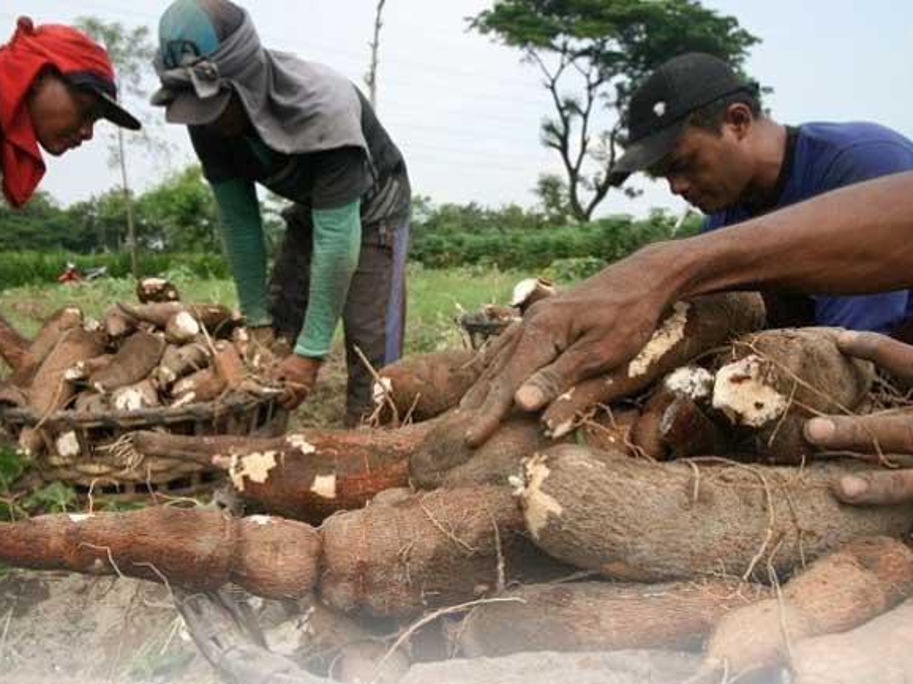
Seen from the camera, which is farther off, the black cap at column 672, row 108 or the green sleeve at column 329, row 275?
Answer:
Comparing the green sleeve at column 329, row 275 and the black cap at column 672, row 108, the more distant object is the green sleeve.
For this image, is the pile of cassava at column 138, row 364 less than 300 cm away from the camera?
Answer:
yes
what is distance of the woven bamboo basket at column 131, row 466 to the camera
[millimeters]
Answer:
The woven bamboo basket at column 131, row 466 has a depth from the camera of 1585 mm.
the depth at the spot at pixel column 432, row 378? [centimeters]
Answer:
Seen from the camera, the spot at pixel column 432, row 378 lies at a depth of 139.7 cm.
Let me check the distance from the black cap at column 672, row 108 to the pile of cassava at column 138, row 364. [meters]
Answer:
Measured point to point, the black cap at column 672, row 108 and the pile of cassava at column 138, row 364 are 1.001 m apart.
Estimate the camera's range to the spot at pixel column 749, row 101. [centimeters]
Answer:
Along the camera's viewing axis, the spot at pixel column 749, row 101 is 157.8 cm out.
